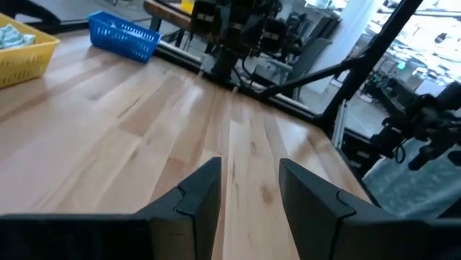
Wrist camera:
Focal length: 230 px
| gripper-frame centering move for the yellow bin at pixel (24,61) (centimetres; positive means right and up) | -28, 4 |
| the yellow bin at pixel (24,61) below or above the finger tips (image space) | above |
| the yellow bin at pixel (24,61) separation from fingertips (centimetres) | 35 |
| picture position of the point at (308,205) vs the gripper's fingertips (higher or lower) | lower |
